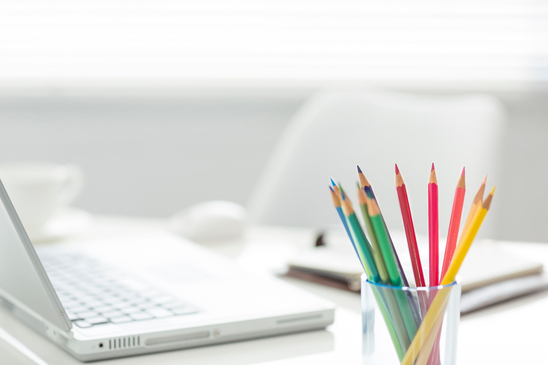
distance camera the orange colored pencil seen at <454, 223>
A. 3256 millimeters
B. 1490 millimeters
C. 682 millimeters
C
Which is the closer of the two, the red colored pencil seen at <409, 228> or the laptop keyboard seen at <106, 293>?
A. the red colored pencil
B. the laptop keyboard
A
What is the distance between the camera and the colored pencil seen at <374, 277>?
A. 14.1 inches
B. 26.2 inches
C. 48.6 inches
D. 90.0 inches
B
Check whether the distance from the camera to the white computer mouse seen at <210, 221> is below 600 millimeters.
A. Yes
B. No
B
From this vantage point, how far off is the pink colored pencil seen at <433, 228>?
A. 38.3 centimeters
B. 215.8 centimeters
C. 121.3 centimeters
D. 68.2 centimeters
D
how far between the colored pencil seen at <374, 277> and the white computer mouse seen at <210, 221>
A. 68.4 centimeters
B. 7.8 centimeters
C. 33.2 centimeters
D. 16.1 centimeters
A
